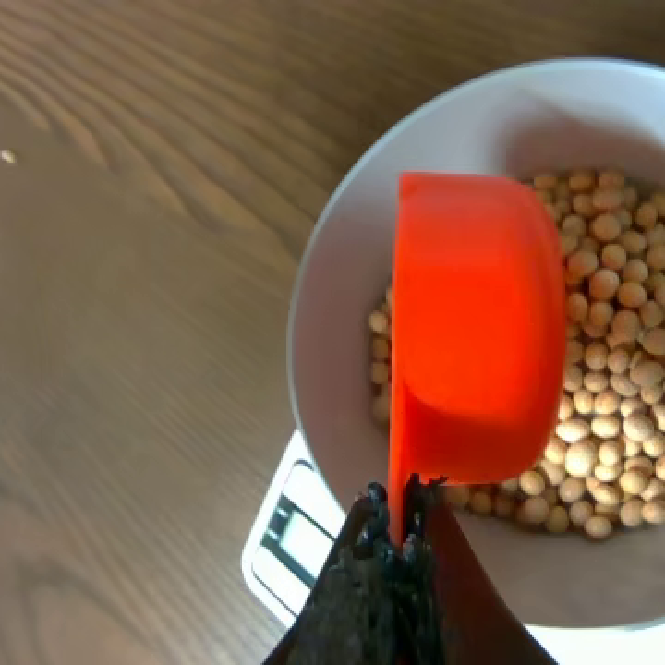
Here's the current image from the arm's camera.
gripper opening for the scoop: 3 centimetres
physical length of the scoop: 5 centimetres
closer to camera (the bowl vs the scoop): the scoop
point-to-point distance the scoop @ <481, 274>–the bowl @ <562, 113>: 7 centimetres
